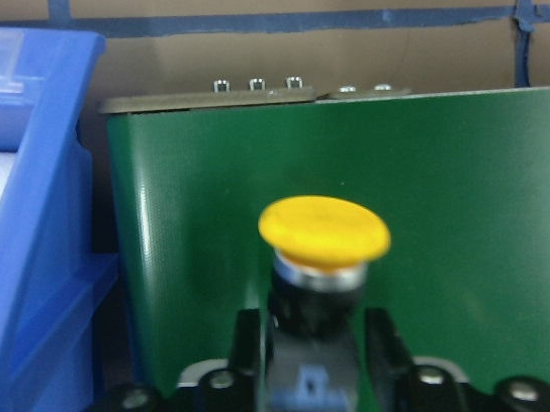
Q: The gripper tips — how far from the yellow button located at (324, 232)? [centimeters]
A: It measures 4.2 centimeters.
